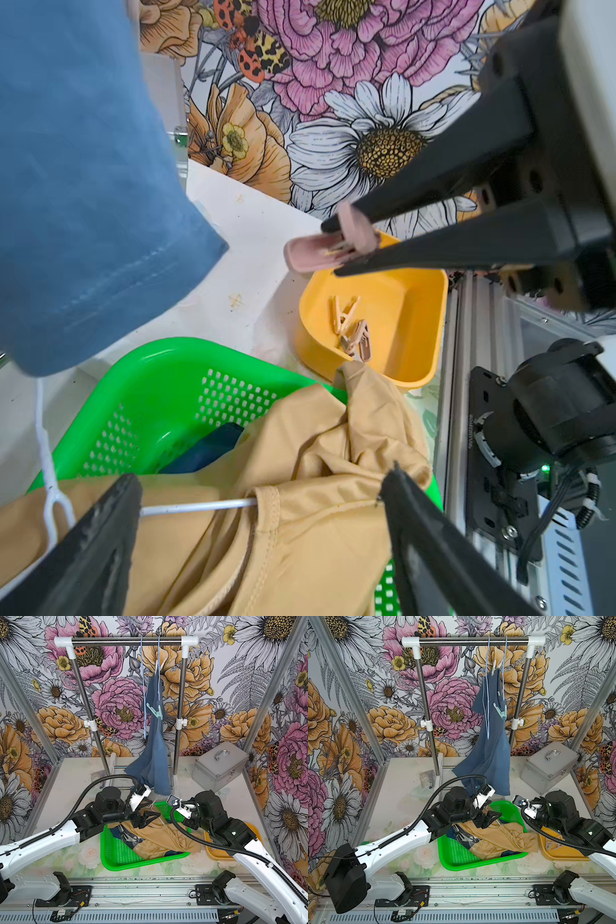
The depth at the shallow yellow plastic tray near (414, 320) is 0.486 m.
To line up with the dark navy cloth t-shirt near (206, 447), the gripper must shift left.
The TCP must translate sideways to align with the shallow yellow plastic tray near (414, 320), by 0.207 m to the right.
The side offset from the fingertips to the crumpled tan-mustard cloth t-shirt near (317, 427) works out to 0.037 m to the right.
The fingertips would draw even with the crumpled tan-mustard cloth t-shirt near (317, 427) after a forward move of 0.125 m.
